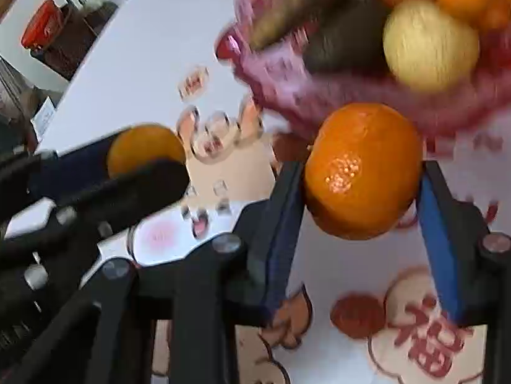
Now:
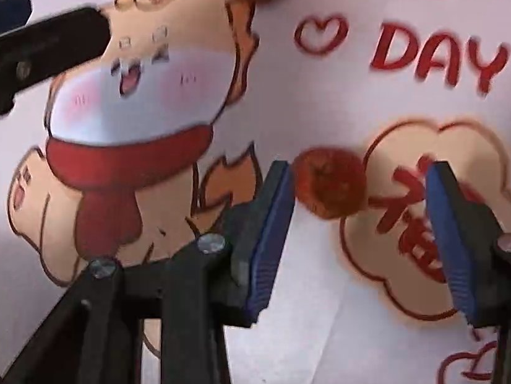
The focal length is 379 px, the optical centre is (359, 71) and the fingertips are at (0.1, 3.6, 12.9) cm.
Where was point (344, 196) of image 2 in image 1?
[369, 322]
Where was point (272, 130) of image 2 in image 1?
[316, 276]
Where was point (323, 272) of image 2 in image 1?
[357, 372]
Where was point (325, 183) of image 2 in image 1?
[356, 317]
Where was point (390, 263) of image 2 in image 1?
[402, 366]
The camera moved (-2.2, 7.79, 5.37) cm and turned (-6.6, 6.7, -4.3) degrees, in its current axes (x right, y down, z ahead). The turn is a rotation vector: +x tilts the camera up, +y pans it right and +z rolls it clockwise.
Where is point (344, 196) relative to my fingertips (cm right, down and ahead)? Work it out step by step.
Same point in image 1: (369, 322)
Lens distortion: too large to triangulate
Depth: about 14.4 cm
Right of the camera: about -0.6 cm
Down from the camera: about 4.9 cm
From the fingertips = (right, down, depth) - fingertips = (-0.6, 4.9, 14.4) - (0.1, 3.6, 12.9) = (-0.7, 1.3, 1.5) cm
Between the fingers? maybe
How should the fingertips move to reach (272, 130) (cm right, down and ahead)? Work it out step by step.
Same point in image 1: (316, 276)
Lens distortion: too large to triangulate
Depth: about 18.5 cm
Right of the camera: about -4.4 cm
Down from the camera: about 3.0 cm
From the fingertips = (right, down, depth) - fingertips = (-4.4, 3.0, 18.5) - (0.1, 3.6, 12.9) = (-4.5, -0.6, 5.6) cm
Between the fingers? no
